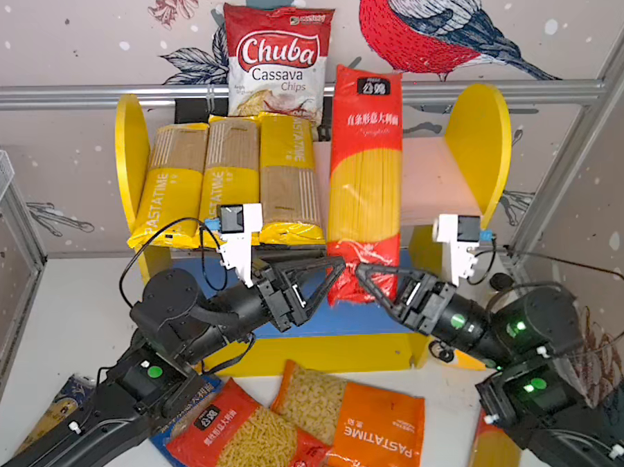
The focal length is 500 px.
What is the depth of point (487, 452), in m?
0.892
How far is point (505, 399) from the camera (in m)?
0.546
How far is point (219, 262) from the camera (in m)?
0.561
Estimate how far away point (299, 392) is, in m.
0.946
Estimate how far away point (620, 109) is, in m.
0.943
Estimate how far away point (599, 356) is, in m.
0.986
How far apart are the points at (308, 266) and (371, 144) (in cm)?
17.9
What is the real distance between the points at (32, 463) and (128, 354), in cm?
15.1
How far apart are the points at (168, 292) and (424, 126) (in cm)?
77.2
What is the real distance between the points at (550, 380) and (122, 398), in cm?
46.2
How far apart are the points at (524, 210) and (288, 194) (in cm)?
75.7
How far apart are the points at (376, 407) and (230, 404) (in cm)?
26.9
